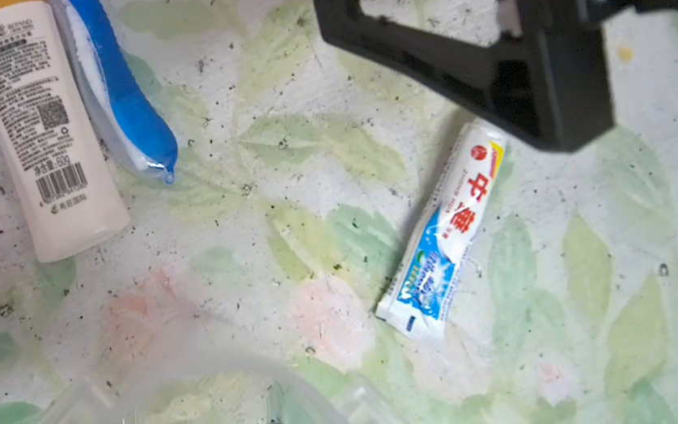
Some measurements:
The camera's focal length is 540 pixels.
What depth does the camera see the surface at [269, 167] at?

9.7 inches.

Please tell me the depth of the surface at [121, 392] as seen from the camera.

8.7 inches.

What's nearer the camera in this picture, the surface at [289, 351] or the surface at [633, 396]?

The surface at [289, 351].

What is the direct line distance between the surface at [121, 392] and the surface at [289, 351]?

2.8 inches.

